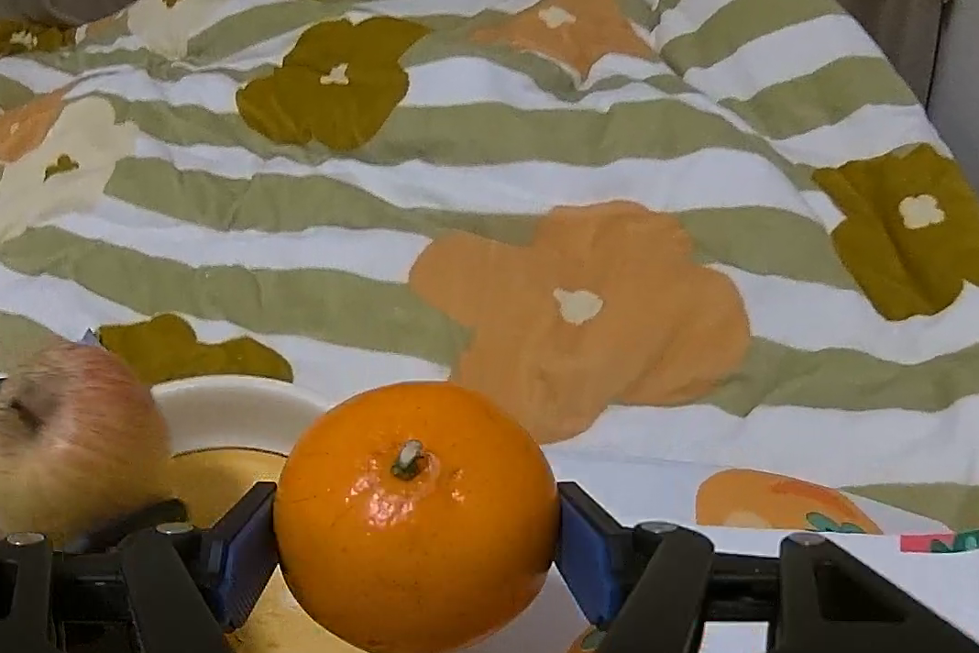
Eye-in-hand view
Query: Compared with the spot now at the image centre, does the apple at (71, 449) slip out of the picture later or earlier when the camera turns right?
Result: earlier
Query: If the camera focused exactly on the apple, would the orange at (417, 499) be blurred because it lies in front of the focus or behind the focus?
Result: in front of the focus
Query: From the camera's view, to catch the orange at (417, 499) before it topples sideways into the apple, put the support on its left or right side?
Result: left
